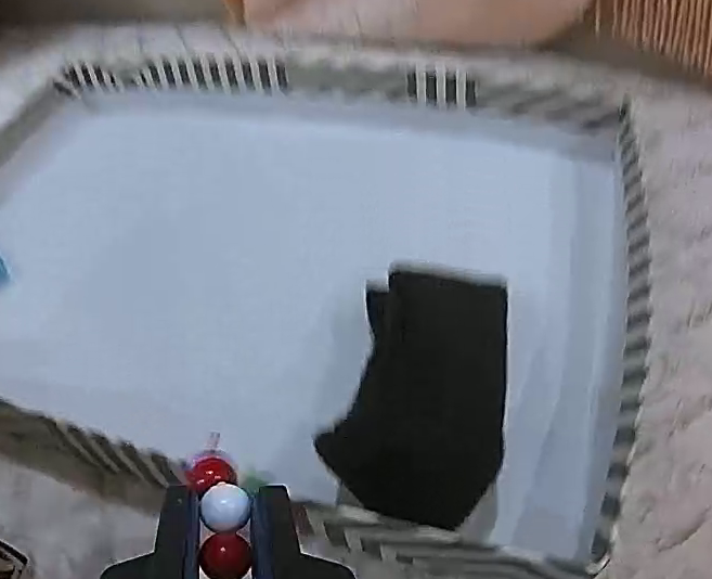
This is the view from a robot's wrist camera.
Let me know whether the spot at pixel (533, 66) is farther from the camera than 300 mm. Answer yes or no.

Yes.

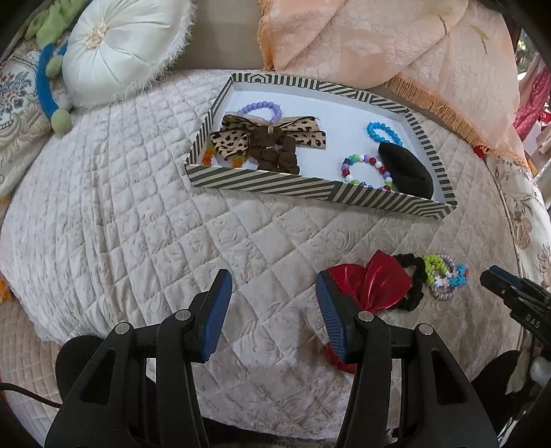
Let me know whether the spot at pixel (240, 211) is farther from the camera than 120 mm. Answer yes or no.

Yes.

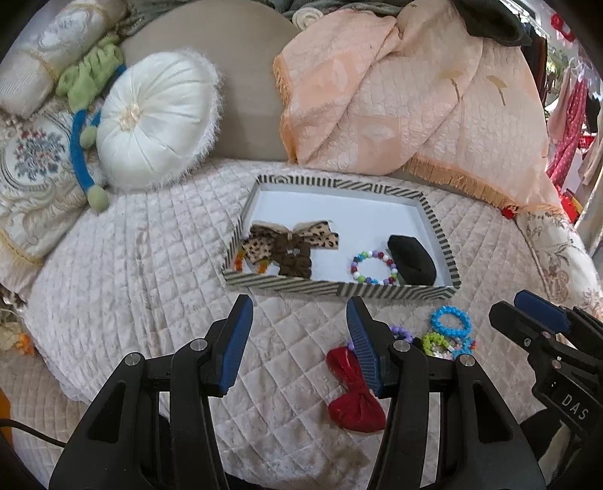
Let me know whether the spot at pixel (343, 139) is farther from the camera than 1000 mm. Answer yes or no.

No.

